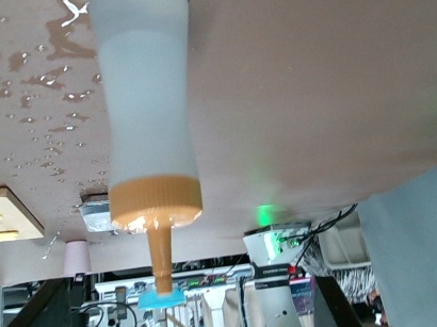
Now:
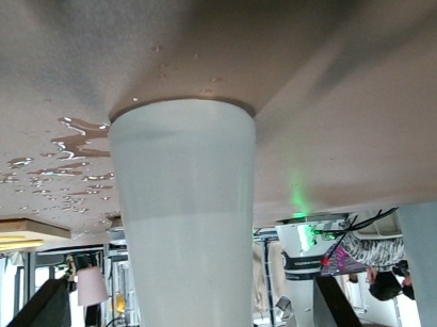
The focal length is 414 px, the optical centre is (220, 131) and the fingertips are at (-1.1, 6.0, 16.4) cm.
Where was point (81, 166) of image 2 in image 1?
[64, 74]
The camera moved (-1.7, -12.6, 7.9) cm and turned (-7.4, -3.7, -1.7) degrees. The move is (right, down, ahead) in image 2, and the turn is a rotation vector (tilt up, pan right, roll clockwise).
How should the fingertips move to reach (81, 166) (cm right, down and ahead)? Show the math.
Match in image 1: (64, 74)
Lens distortion: small
Corrected for the turn = (64, 74) rotated by (7.4, 3.7, 1.7) degrees = (93, 16)
Disparity in y = 16 - 166 = -150 px
Pixels from centre = 16 - 131 = -115 px
Depth = (focal length · move down - pixels from centre · move ahead) / disparity = (414 · (-12.6) - (-115) · 7.9) / (-150) = (-5216.4 - (-908.5)) / (-150) = -4307.9 / (-150) = 28.7 cm
Right of the camera = (x - centre x) · depth / focal length = (81 - 220) · 28.7 / 414 = -9.6 cm
Down from the camera = (y - centre y) · depth / focal length = (166 - 131) · 28.7 / 414 = 2.4 cm
Offset = (right, down, depth) - fingertips = (-9.6, 2.4, 28.7) - (-1.1, 6.0, 16.4) = (-8.5, -3.6, 12.3) cm
Between the fingers? no
